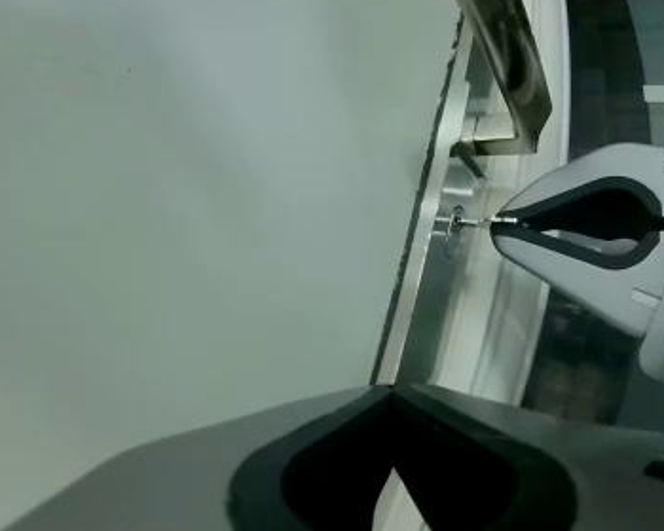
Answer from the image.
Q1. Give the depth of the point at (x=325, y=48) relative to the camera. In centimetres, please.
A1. 10.8 centimetres.

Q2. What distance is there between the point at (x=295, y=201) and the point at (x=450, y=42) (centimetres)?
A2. 18.0 centimetres.

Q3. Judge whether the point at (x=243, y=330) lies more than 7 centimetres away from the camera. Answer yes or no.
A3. Yes.

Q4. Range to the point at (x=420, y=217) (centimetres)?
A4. 16.9 centimetres.

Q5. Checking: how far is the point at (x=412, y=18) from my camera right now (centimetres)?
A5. 13.6 centimetres.

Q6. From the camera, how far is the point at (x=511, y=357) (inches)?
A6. 9.1 inches.

